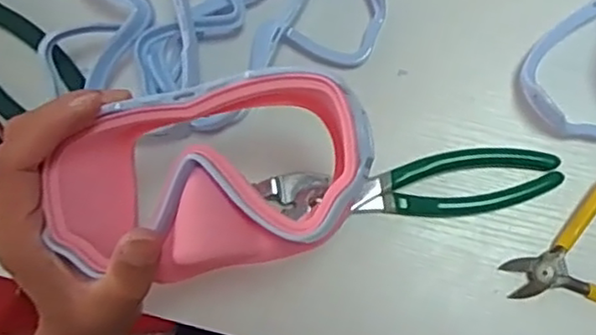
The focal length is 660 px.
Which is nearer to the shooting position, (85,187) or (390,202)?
(85,187)

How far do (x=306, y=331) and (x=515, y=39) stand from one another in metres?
0.241

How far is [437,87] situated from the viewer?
441mm

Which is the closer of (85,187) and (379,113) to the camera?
(85,187)

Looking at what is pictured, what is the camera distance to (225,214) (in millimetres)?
288

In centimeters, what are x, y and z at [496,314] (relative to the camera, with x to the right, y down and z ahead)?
(12.4, 9.1, 40.2)

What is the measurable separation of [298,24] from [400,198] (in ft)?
0.441

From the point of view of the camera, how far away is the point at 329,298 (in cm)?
41.5

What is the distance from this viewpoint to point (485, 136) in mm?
447

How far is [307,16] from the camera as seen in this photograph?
17.41 inches

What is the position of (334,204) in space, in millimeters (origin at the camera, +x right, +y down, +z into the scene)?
(16, 15, 274)

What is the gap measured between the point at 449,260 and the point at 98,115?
229 millimetres

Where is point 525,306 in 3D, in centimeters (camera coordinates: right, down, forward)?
(14.1, 8.6, 40.0)

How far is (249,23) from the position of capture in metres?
0.435

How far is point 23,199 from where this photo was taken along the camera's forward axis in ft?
0.982

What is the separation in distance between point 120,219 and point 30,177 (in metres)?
0.052

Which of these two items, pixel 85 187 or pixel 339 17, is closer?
pixel 85 187

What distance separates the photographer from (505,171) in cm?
41.0

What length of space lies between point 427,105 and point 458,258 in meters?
0.105

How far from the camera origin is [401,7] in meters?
0.433

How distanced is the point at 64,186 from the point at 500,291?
0.843 ft
